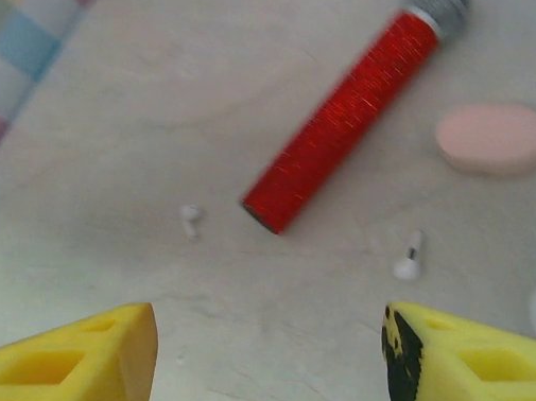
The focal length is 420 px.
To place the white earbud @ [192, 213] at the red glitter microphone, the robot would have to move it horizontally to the right in the image.
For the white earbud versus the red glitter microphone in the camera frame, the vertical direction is down.
